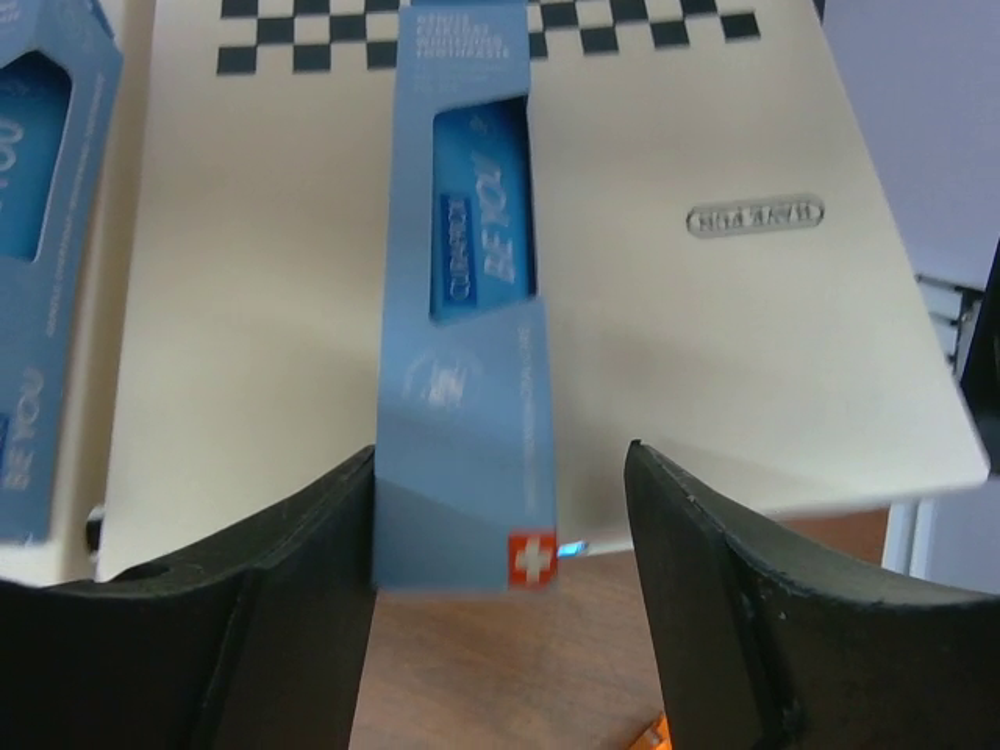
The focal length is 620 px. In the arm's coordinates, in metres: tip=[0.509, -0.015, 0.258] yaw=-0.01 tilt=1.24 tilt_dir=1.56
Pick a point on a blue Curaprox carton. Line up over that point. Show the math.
Blue Curaprox carton: at (60, 61)
Going straight down, the gripper lands at: (506, 458)
Gap right in the image ≈ -0.124 m
Gap up in the image ≈ 0.107 m
Image right, in the arm's axes = (cos(yaw), sin(yaw)) = (cos(-0.01), sin(-0.01)) = (1.000, -0.010)
Image up, in the arm's axes = (-sin(yaw), cos(yaw)) = (0.010, 1.000)
Move = gap right × image right + gap up × image up = -0.124 × (1.000, -0.010) + 0.107 × (0.010, 1.000) = (-0.123, 0.108) m
Goal = tip + move = (0.509, -0.015) + (-0.123, 0.108) = (0.386, 0.093) m
Distance to move = √((-0.123)² + 0.108²) = 0.164 m
Already lined up (within 0.02 m)? 0.164 ≥ 0.02, so no
